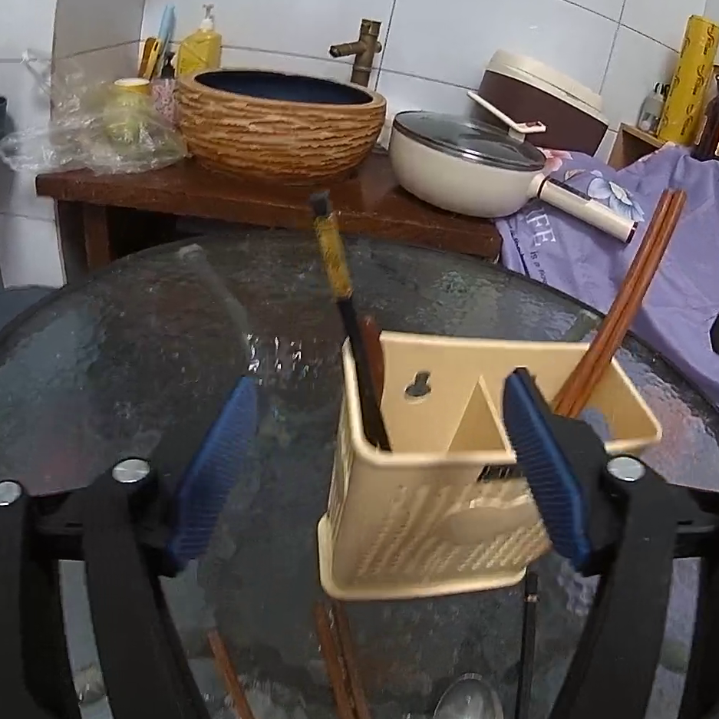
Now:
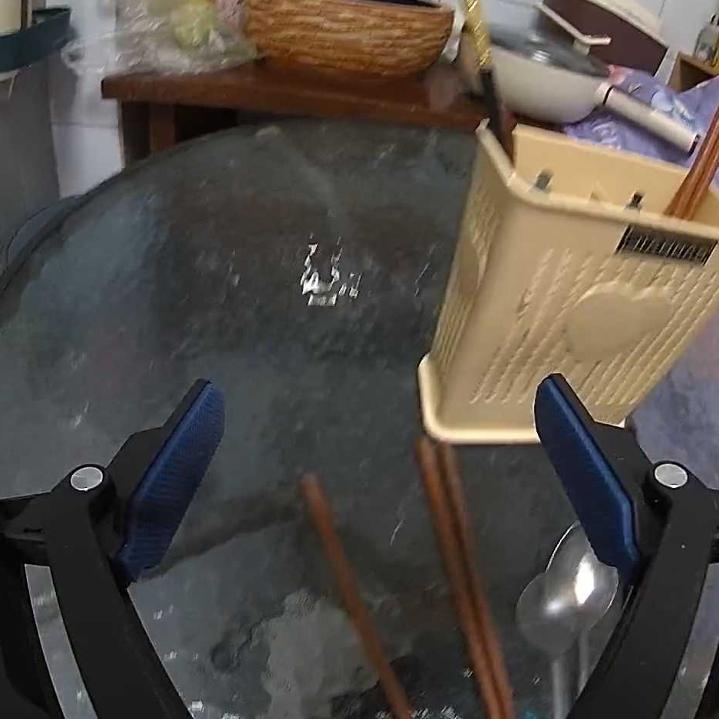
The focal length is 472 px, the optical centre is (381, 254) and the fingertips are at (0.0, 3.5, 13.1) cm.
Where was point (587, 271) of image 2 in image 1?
[449, 493]
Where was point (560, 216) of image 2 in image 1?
[408, 470]
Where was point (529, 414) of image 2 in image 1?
[420, 577]
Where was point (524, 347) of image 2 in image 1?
[398, 542]
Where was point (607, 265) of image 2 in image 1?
[469, 489]
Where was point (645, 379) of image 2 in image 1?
[529, 552]
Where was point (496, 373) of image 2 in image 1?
[378, 555]
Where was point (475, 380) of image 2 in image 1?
[357, 561]
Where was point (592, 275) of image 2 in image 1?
[455, 496]
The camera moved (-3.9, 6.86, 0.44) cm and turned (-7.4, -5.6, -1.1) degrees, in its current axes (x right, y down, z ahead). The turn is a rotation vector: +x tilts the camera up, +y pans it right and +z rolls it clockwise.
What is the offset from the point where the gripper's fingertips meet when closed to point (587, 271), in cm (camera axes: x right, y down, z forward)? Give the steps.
Same point in image 1: (449, 493)
Lens distortion: too large to triangulate
Estimated depth ≈ 17.2 cm
Right of the camera ≈ 8.1 cm
Down from the camera ≈ 0.6 cm
Offset = (right, down, depth) - fingertips = (8.1, 0.6, 17.2) - (0.0, 3.5, 13.1) = (8.1, -2.9, 4.1) cm
Would closing now pinch that exact spot? no
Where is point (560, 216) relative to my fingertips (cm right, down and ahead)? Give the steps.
Same point in image 1: (408, 470)
Lens distortion: too large to triangulate
Estimated depth ≈ 15.7 cm
Right of the camera ≈ 6.3 cm
Down from the camera ≈ -1.3 cm
Offset = (right, down, depth) - fingertips = (6.3, -1.3, 15.7) - (0.0, 3.5, 13.1) = (6.3, -4.8, 2.6) cm
Would closing now pinch that exact spot? no
